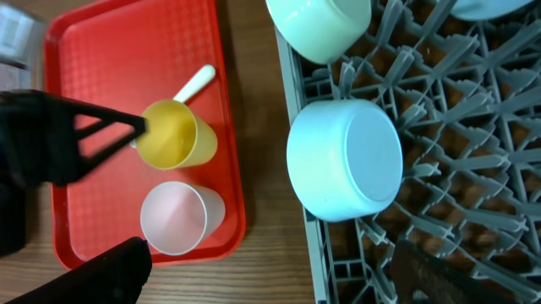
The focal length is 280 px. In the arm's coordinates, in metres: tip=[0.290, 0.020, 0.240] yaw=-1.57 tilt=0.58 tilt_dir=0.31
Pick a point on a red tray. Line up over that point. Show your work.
Red tray: pixel (128, 46)
Going straight down, the gripper lands at: (300, 211)
Error right in the picture ≈ -0.272 m
Error up in the picture ≈ 0.232 m
Picture right, in the arm's axes = (cos(yaw), sin(yaw)) = (cos(-1.57), sin(-1.57)) = (0.001, -1.000)
Picture up, in the arm's axes = (-sin(yaw), cos(yaw)) = (1.000, 0.001)
Move = error right × picture right + error up × picture up = -0.272 × (0.001, -1.000) + 0.232 × (1.000, 0.001) = (0.232, 0.272) m
Goal = tip + move = (0.290, 0.020) + (0.232, 0.272) = (0.522, 0.292) m
Length of the move = √(0.232² + 0.272²) = 0.358 m
Lined up to begin with (within 0.02 m)? 0.358 ≥ 0.02, so no
